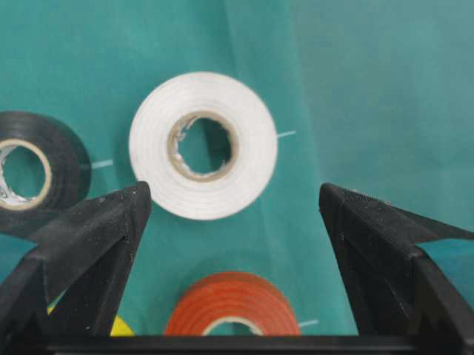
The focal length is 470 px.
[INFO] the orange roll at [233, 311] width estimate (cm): 2.7
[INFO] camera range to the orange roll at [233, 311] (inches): 10.0
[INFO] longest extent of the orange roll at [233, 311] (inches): 2.4
